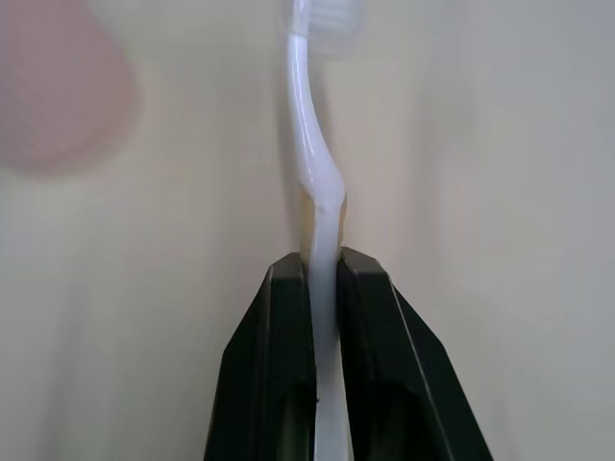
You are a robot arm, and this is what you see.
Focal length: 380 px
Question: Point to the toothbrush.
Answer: (315, 145)

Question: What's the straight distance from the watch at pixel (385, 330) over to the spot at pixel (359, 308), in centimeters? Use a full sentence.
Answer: No watch in view, so I can't say.

